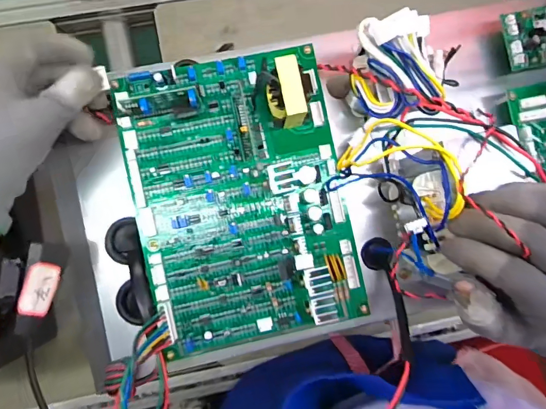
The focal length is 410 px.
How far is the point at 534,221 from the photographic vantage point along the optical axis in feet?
0.804

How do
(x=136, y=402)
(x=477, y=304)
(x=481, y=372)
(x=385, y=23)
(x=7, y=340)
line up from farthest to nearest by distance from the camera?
(x=136, y=402) > (x=481, y=372) > (x=7, y=340) > (x=385, y=23) > (x=477, y=304)

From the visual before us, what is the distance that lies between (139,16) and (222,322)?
58.2 centimetres

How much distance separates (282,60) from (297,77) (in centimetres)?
1.8

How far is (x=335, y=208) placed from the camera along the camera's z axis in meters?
0.348

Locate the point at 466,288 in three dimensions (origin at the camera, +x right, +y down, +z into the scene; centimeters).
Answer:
(12.0, 5.2, 24.8)

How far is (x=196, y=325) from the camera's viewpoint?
0.345 meters

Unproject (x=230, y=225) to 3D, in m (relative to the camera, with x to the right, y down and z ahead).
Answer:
(-0.036, 0.018, 0.348)

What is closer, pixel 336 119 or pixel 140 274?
pixel 140 274

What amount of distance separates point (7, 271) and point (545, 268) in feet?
1.177

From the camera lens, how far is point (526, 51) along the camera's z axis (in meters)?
0.364

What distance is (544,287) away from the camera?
0.240 m

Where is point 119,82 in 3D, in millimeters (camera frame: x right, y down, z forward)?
(-129, -103, 350)

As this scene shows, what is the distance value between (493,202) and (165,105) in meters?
0.257

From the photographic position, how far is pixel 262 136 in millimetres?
353

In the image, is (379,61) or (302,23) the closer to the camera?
(379,61)

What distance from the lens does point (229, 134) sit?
1.152 ft

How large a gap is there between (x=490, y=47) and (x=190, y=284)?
1.198 feet

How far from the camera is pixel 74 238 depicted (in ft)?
1.198

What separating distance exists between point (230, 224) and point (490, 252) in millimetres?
199

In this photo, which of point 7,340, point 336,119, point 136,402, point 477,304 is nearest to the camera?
point 477,304

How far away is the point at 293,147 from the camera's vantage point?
0.354 meters

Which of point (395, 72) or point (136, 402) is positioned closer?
point (395, 72)
